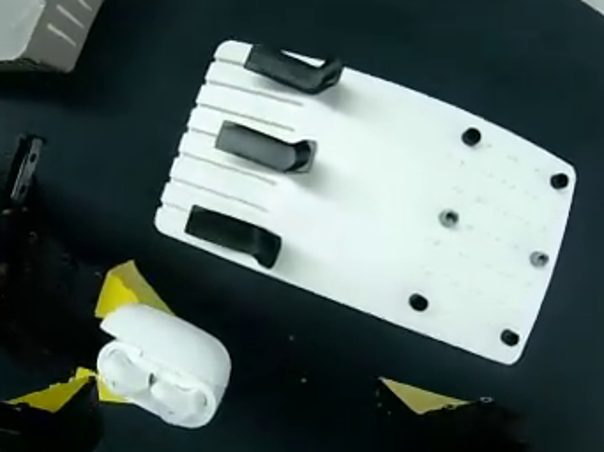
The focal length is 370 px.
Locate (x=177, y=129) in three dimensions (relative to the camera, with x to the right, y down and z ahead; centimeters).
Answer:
(-9.6, -7.8, 27.6)

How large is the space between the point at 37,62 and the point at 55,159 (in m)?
0.10

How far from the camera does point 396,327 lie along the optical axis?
256mm

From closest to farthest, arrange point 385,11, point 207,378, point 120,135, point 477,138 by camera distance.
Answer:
point 207,378 < point 477,138 < point 385,11 < point 120,135

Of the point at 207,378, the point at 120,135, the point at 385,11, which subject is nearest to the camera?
the point at 207,378

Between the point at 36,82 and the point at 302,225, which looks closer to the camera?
the point at 302,225

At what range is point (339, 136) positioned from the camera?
0.26 meters

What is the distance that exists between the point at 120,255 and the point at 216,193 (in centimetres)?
9.9

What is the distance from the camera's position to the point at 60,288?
0.12m

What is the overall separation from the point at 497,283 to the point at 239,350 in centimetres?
19.8

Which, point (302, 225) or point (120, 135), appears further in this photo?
point (120, 135)

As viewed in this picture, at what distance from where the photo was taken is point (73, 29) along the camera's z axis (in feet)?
0.87

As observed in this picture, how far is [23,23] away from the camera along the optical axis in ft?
1.00

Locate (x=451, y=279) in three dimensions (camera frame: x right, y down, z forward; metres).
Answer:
(0.106, 0.036, 0.245)

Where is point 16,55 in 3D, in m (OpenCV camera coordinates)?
(-0.222, -0.146, 0.213)

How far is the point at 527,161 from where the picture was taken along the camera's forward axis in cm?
24.0

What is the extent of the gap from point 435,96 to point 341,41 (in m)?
0.08

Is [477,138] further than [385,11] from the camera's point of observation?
No

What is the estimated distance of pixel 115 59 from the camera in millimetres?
285

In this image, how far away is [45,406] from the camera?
67 millimetres

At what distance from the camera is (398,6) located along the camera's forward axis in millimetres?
260

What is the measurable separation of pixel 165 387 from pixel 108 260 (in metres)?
0.20

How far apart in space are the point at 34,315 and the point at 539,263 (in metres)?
0.31
